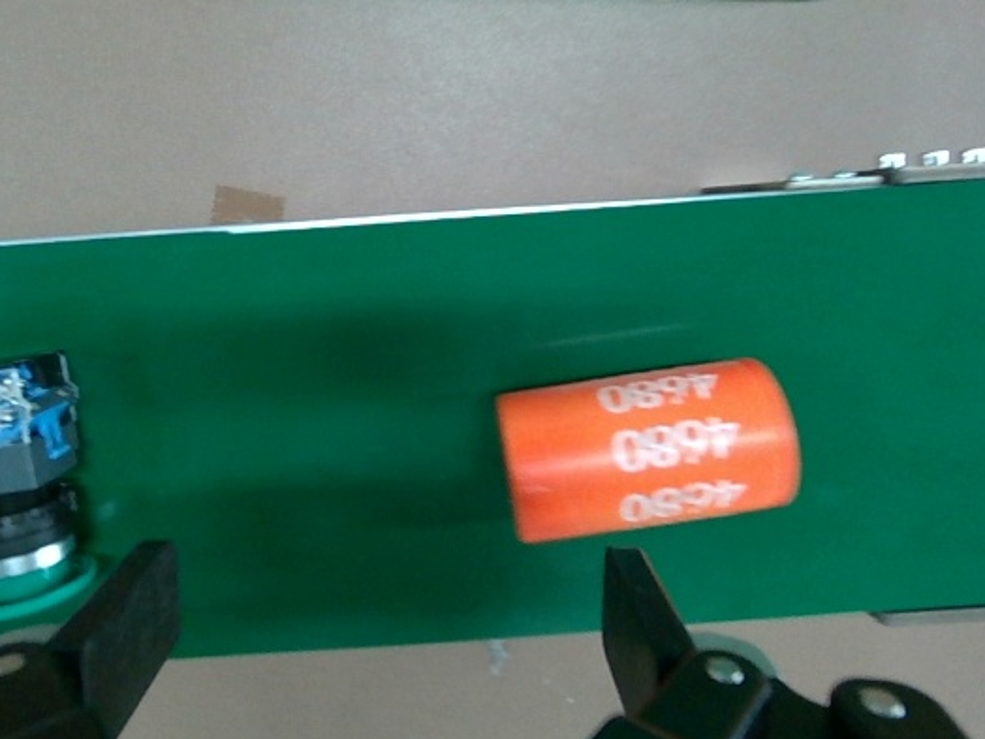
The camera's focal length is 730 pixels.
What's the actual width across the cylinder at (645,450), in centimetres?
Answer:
4.5cm
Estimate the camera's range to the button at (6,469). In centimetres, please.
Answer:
21.9cm
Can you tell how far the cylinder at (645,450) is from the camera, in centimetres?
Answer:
21.1cm
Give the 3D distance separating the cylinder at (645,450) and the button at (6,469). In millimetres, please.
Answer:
192mm
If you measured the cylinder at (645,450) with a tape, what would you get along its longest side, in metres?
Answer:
0.087m
